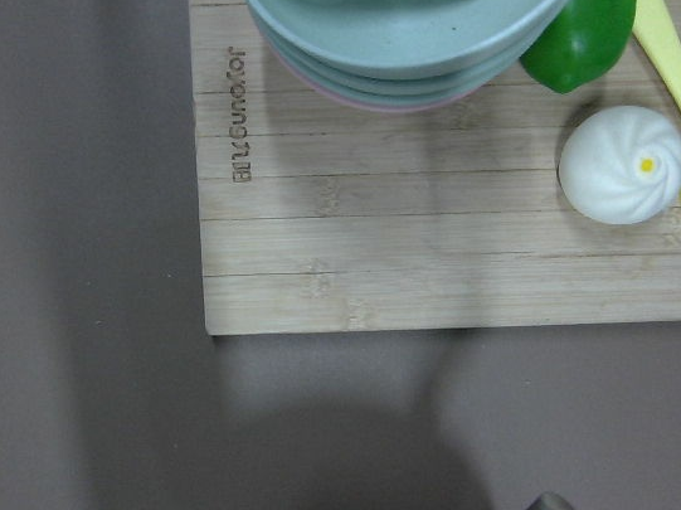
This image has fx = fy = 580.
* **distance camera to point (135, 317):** 13.1 in.
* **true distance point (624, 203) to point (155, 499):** 12.2 in.
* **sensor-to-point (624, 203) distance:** 11.5 in.
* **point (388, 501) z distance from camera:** 13.8 in.
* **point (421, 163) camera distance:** 12.4 in.
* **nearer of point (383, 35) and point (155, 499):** Point (383, 35).
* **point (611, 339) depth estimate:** 13.5 in.
